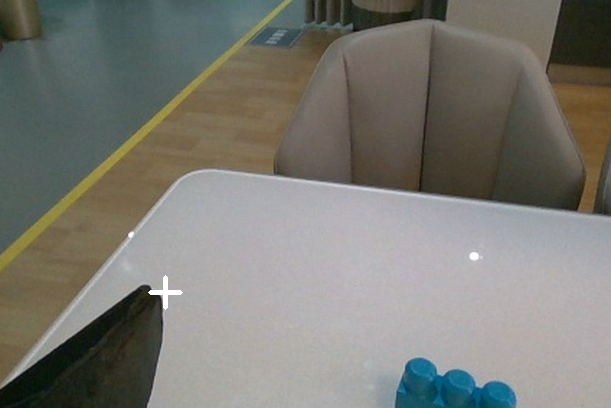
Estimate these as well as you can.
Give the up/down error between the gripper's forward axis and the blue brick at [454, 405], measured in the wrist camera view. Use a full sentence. The up/down move of the end effector in its own frame that lines it up with the blue brick at [454, 405] is 30.2 cm down.
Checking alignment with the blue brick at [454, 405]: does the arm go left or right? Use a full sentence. For alignment with the blue brick at [454, 405], the direction of travel is right.
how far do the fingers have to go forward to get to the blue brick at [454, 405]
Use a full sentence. Depth-wise, along the approach, the blue brick at [454, 405] lies in front of the fingers by 22.7 cm.
